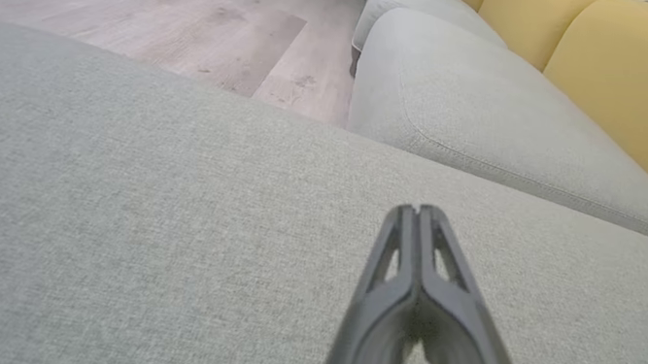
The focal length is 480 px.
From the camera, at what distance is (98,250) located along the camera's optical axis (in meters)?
0.23

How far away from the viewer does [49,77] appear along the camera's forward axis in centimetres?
35.5

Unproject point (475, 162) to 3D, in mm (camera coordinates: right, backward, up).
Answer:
(203, -618, 26)

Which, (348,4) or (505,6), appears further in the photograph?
(348,4)

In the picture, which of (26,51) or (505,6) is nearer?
(26,51)

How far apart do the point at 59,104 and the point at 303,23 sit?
2.02m

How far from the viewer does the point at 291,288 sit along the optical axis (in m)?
0.24

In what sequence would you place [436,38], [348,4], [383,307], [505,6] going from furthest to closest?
[348,4]
[505,6]
[436,38]
[383,307]

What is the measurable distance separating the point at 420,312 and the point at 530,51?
6.049 feet

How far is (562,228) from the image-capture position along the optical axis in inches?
15.58

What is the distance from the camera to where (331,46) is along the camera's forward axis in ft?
6.82

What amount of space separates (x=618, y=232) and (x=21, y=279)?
49.1cm

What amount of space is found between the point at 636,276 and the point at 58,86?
455 millimetres

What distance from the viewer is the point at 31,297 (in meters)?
0.20

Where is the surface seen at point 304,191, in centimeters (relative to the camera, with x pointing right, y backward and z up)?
(-1.2, -31.5, -0.6)

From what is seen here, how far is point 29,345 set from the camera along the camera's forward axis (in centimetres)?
18.3

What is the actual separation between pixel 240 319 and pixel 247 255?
0.133 ft

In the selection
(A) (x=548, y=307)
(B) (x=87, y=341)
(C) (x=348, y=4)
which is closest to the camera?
(B) (x=87, y=341)

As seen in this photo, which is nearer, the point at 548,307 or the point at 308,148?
the point at 548,307

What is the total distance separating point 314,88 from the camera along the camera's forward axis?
1568 millimetres

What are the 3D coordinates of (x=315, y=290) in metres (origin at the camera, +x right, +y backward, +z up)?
(-0.004, -0.240, -0.054)

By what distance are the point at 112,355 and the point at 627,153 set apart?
1.00 metres

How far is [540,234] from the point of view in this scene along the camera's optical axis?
37.0 cm
